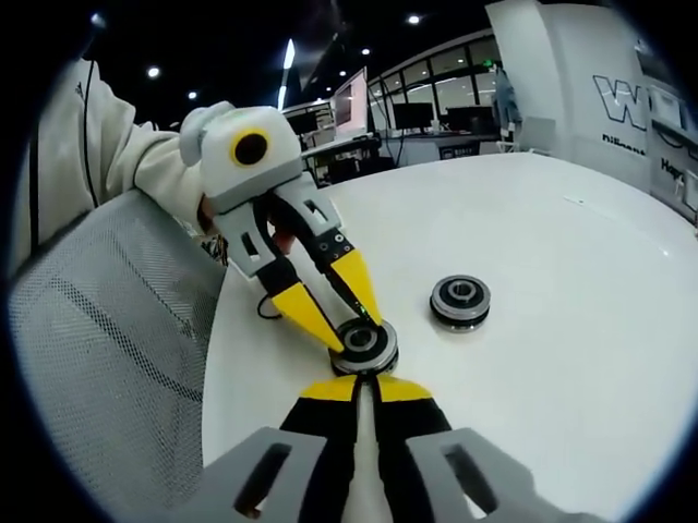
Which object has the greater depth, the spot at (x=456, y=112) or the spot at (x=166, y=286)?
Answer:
The spot at (x=456, y=112)
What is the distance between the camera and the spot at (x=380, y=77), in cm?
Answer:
Approx. 385.8cm
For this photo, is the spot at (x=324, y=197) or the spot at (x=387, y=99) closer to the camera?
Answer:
The spot at (x=324, y=197)
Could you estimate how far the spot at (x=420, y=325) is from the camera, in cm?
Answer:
Approx. 15.2cm
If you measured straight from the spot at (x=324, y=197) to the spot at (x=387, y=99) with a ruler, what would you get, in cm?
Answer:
Approx. 544.4cm
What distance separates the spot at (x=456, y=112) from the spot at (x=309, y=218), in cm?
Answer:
Approx. 340.8cm
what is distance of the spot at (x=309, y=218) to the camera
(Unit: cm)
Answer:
Approx. 15.1cm
